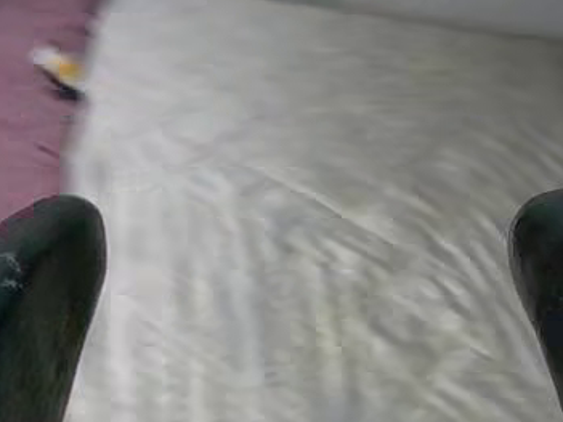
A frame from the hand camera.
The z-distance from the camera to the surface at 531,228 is one hundred millimetres.
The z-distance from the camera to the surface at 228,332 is five hundred ninety-nine millimetres.
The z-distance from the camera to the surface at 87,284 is ninety-five millimetres.
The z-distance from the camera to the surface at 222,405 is five hundred thirty-four millimetres.
